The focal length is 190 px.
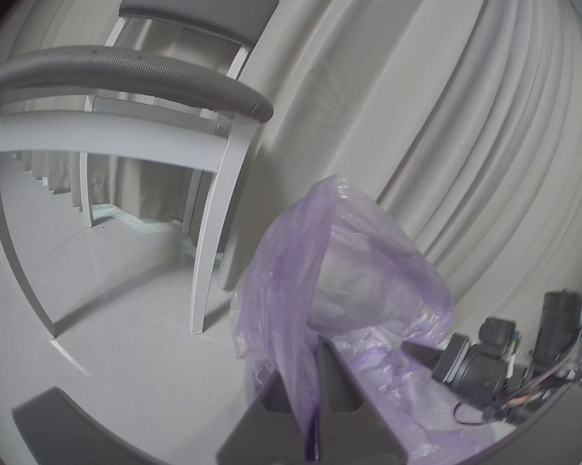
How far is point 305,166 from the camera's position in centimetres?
40.8

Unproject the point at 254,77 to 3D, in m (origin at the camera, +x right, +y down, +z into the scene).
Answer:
(-0.082, -0.322, 0.319)

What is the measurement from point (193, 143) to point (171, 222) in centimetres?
53.3

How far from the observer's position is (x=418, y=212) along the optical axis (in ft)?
1.21

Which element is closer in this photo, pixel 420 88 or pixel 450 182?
pixel 420 88

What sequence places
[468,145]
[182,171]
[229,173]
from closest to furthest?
[229,173] < [468,145] < [182,171]

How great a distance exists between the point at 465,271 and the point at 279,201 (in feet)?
2.36

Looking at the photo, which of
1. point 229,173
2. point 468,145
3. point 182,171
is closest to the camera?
point 229,173

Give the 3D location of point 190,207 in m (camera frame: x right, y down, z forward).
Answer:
(-0.309, -0.078, 0.539)

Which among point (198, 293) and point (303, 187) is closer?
point (198, 293)

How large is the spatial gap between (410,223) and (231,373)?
1.679ft

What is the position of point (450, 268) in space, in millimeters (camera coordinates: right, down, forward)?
(597, 132, 544)

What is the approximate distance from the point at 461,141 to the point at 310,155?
13.44 inches

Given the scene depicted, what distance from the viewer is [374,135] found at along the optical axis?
0.33 m

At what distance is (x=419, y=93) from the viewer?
258mm

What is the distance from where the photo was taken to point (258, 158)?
1.112ft

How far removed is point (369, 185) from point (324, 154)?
12.6cm

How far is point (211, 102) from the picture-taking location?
0.462ft

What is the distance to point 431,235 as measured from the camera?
1.254 ft

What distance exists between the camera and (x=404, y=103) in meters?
0.28

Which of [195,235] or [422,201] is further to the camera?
[195,235]

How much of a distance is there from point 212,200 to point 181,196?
426mm

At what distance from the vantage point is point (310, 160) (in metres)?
0.40
